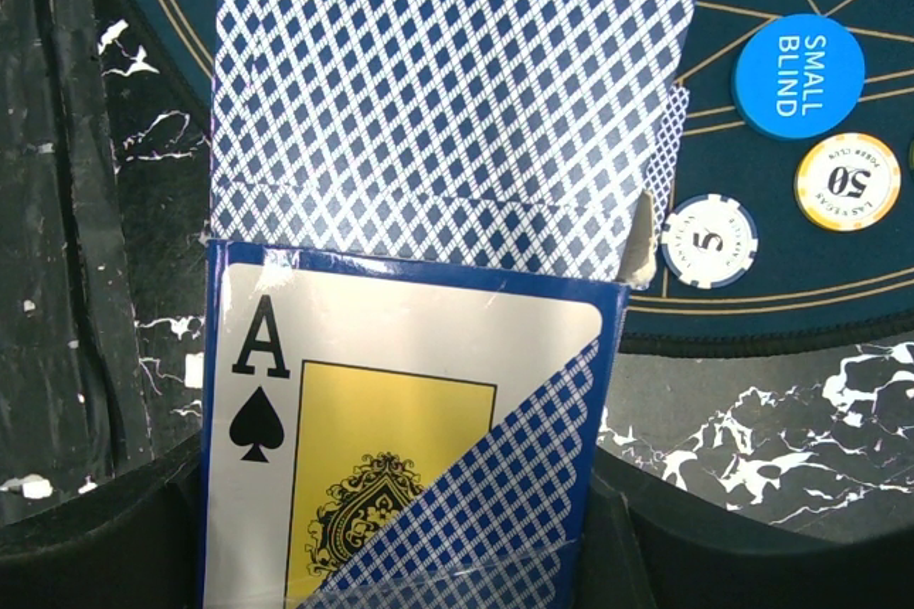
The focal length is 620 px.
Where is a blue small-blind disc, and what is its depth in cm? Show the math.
Location: (801, 65)
Edges: (734, 77), (865, 77)
Size in pixels = 865 − 734 = 131 px
Physical size ≈ 5.1 cm
Distance = focal length × physical size / size in pixels = 620 × 5.1 / 131 = 24.1 cm
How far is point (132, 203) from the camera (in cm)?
29.2
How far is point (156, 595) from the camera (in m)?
0.086
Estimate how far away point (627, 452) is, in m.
0.274
